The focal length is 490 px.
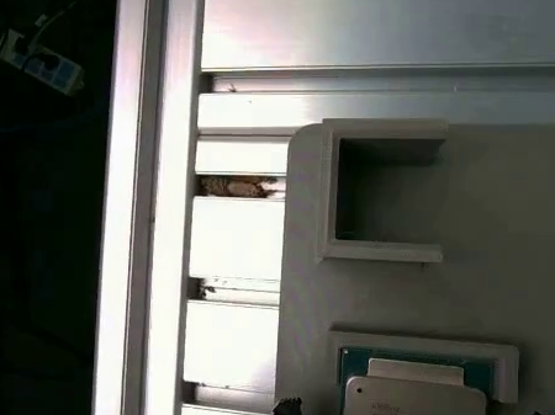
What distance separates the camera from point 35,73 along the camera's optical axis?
103.4cm

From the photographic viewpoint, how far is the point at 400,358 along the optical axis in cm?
15.1

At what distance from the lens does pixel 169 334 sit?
0.585 feet

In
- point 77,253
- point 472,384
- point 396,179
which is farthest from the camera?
point 77,253

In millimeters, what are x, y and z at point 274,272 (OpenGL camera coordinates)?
(-1, -24, -175)

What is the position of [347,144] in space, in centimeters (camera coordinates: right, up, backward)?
(2.0, 1.8, -14.4)

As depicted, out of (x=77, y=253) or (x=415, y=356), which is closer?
(x=415, y=356)

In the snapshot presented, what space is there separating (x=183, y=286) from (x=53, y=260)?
2.967 ft

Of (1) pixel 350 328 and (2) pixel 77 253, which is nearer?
(1) pixel 350 328

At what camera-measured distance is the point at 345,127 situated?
0.138m

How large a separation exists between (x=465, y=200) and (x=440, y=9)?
6.7cm

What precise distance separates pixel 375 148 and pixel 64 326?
3.161 ft

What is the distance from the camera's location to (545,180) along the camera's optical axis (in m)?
0.159

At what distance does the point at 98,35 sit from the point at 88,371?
68.9 cm

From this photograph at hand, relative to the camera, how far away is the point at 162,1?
0.195 meters

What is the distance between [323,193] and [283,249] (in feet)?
0.126

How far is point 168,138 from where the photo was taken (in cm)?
18.7

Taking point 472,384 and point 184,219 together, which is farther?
point 184,219

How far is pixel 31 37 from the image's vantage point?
1049 millimetres

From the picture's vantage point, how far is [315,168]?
171 mm

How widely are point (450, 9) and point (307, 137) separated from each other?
0.214 ft

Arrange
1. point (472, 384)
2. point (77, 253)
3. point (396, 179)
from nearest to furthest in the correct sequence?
point (472, 384) < point (396, 179) < point (77, 253)

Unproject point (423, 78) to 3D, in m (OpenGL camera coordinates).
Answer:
(0.050, 0.044, -0.174)
